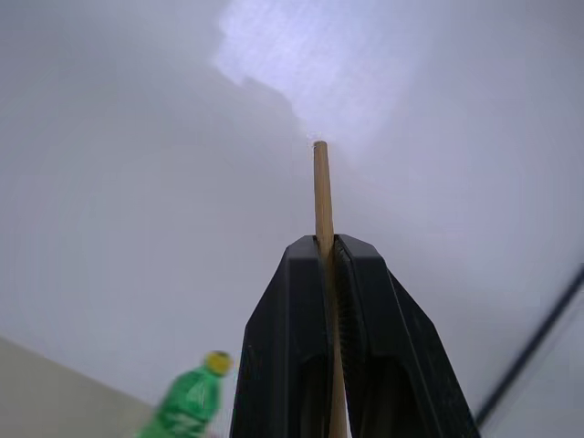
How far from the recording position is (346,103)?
0.529 metres

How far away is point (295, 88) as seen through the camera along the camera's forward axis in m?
0.524

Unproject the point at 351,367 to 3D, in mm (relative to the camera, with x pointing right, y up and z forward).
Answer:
(11, -28, 68)

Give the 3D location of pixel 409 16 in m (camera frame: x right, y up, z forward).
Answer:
(0.170, 0.295, 0.516)

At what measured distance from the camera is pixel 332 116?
0.539 metres

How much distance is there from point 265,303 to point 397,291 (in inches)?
1.05

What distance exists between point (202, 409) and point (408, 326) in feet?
1.379

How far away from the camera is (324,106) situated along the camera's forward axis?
535 millimetres

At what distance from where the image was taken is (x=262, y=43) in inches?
19.91

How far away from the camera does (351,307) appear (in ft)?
0.232

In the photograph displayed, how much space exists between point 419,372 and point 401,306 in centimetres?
1.4

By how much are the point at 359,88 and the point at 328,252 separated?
1.592 ft

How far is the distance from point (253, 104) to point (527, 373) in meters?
0.733

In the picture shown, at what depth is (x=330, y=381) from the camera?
6.4 centimetres

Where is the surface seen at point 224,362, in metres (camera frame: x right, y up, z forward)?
(-0.079, -0.170, 0.427)

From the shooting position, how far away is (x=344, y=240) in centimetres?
8.9

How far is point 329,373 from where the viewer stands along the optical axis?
6.2cm

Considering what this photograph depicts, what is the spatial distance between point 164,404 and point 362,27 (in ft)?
1.826
